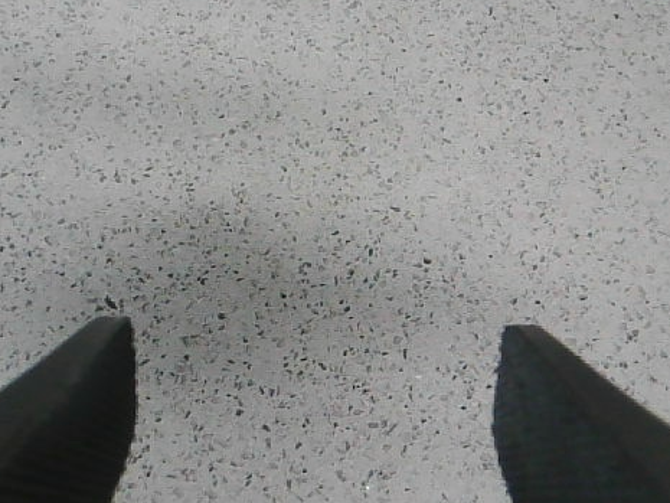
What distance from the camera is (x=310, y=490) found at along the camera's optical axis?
245 mm

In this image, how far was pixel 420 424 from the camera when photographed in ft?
0.839

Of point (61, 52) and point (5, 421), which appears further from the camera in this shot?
point (61, 52)

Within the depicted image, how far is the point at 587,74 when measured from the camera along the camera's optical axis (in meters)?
0.312

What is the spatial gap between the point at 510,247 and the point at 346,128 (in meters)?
0.081

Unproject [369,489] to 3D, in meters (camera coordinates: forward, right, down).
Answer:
(0.247, 0.012, 0.080)

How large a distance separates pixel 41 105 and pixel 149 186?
57 mm

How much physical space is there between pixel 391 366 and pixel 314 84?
12.1 cm

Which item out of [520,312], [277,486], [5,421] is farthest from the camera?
[520,312]

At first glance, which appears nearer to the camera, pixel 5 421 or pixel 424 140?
pixel 5 421

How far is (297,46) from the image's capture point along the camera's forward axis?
0.988 feet

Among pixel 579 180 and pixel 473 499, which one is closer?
pixel 473 499

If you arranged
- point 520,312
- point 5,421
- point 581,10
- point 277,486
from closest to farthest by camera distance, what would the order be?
point 5,421 < point 277,486 < point 520,312 < point 581,10

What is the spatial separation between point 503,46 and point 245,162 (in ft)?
0.419

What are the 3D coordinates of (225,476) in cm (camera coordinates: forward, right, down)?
(24.4, -3.7, 7.5)

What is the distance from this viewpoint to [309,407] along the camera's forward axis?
0.832 ft

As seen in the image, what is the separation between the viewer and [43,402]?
8.5cm

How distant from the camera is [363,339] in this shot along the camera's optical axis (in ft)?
0.863

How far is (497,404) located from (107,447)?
5.8 cm

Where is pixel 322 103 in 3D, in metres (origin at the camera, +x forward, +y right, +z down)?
(0.294, -0.005, -0.062)

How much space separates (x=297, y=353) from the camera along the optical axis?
25.9 centimetres

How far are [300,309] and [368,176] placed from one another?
0.201 feet

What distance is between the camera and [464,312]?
0.888ft
